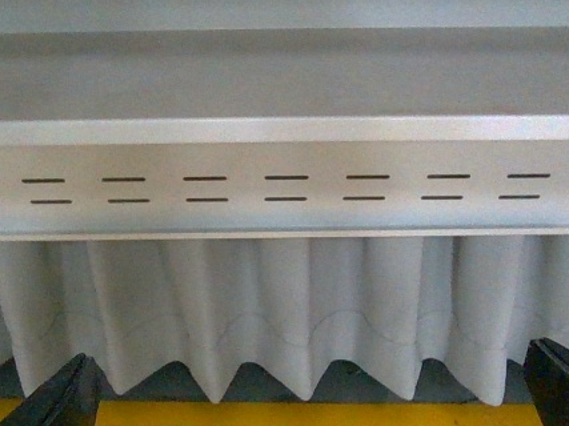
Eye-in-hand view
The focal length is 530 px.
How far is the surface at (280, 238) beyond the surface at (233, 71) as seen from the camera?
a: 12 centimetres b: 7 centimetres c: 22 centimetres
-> c
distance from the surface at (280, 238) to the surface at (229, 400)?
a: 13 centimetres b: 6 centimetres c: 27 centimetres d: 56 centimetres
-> c
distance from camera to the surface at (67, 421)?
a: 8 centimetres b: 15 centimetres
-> a
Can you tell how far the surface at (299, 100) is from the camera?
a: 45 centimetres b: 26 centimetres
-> a
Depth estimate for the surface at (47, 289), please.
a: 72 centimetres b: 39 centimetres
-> a
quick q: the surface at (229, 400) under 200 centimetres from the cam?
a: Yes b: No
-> a
